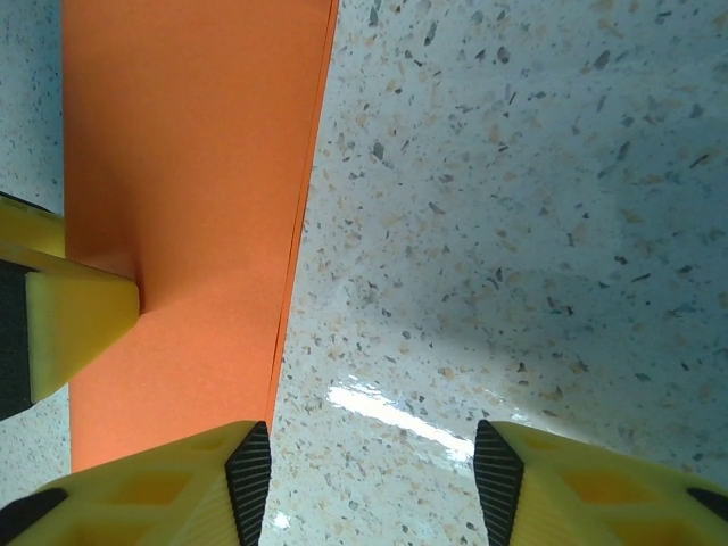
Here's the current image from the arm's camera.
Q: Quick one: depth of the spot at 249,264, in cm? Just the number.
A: 13.8
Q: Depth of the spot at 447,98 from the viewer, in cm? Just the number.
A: 10.0
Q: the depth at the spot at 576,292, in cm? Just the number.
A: 9.3
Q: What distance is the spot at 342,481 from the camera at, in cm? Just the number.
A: 13.8
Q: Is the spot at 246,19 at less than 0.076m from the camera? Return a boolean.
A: False
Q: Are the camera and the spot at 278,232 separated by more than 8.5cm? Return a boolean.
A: True
